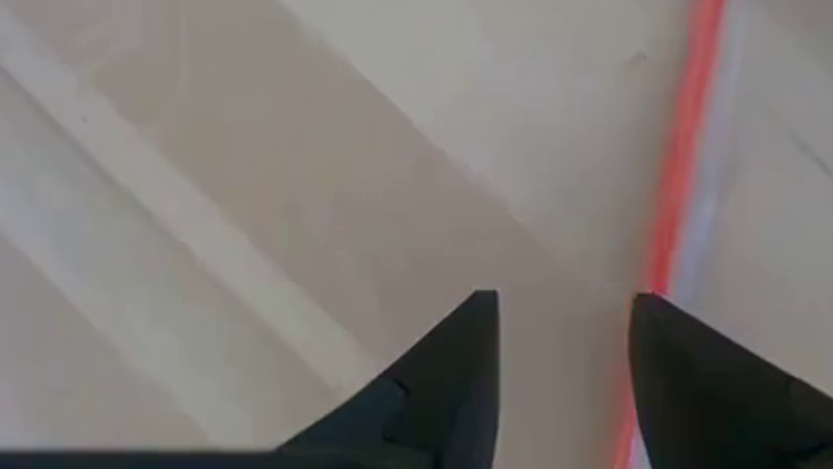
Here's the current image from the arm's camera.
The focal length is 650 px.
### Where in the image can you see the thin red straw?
(688, 167)

